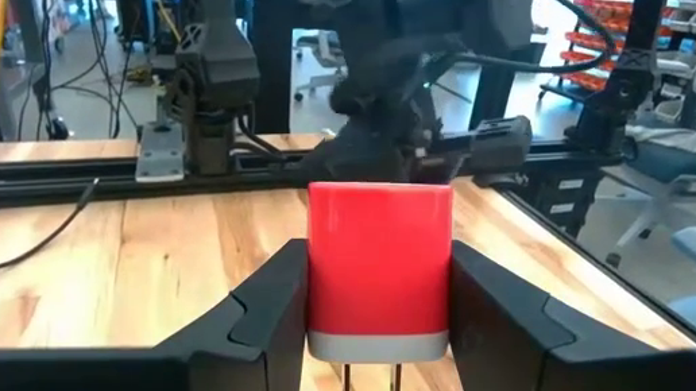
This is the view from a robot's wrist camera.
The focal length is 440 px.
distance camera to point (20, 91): 193.2 centimetres.
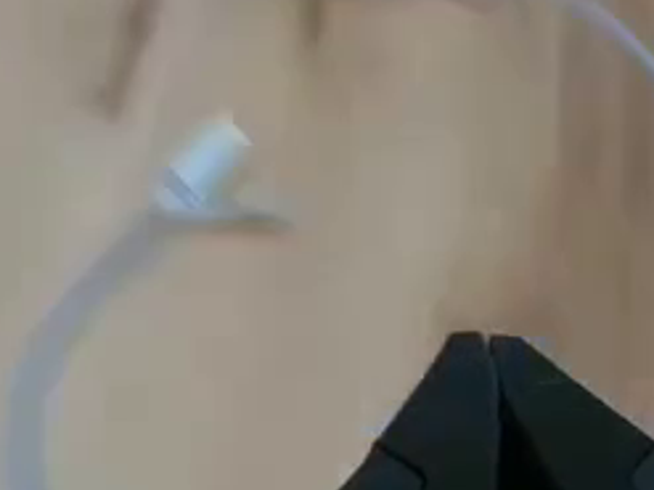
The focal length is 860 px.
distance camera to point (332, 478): 22.9 centimetres.
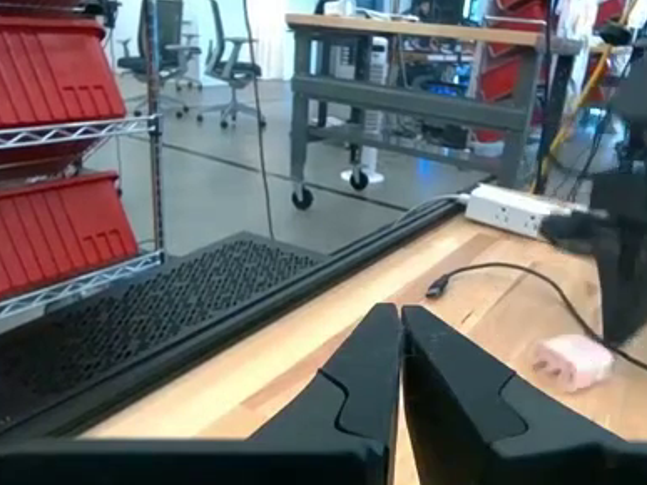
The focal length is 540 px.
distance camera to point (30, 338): 68.8 centimetres.
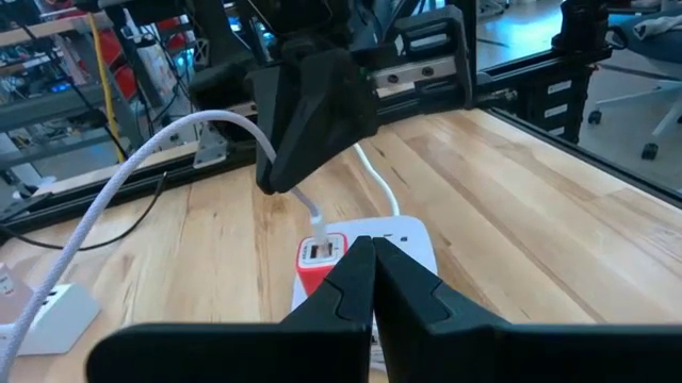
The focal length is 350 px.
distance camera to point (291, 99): 21.0 centimetres.
